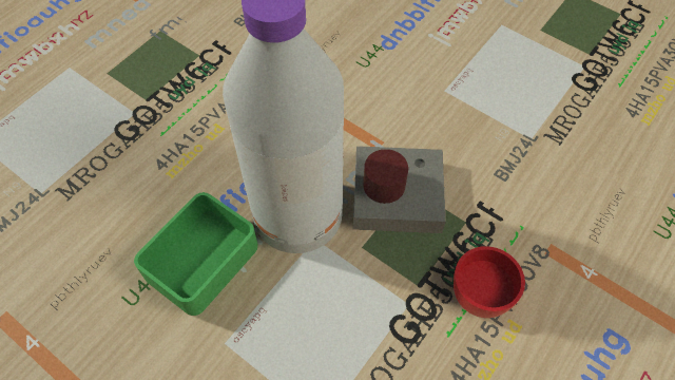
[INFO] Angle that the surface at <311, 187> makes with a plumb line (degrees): 0
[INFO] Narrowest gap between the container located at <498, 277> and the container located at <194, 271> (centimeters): 14.2
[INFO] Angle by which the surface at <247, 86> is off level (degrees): 63
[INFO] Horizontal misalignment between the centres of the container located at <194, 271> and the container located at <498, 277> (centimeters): 20.4
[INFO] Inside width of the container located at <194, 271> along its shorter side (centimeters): 5.0
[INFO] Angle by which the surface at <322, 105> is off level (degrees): 63
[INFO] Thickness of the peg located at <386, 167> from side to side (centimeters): 3.1
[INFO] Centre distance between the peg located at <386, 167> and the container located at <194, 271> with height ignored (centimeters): 14.3
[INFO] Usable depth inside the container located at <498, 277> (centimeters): 1.6
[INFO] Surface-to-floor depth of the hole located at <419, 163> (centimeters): 0.3
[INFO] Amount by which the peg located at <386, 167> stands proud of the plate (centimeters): 2.4
